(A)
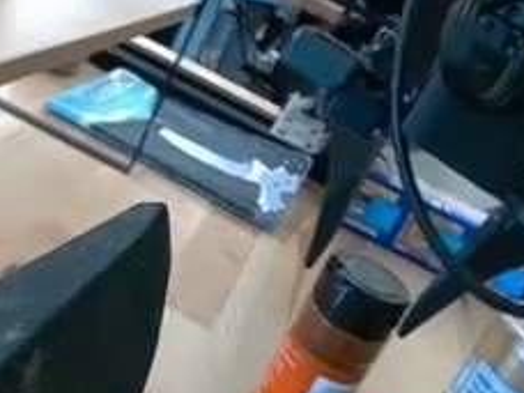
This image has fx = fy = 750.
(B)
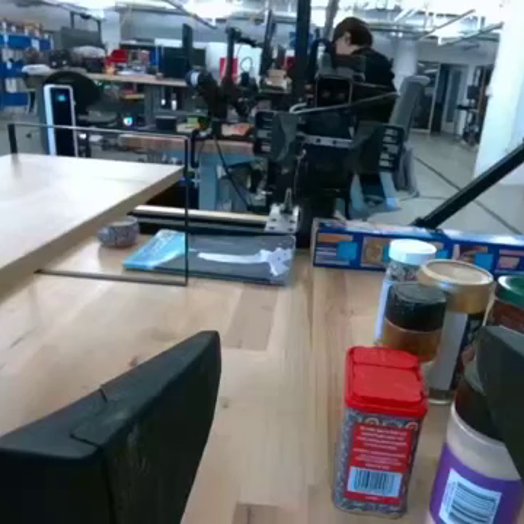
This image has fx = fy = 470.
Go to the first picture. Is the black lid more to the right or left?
right
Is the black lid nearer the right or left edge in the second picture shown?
right
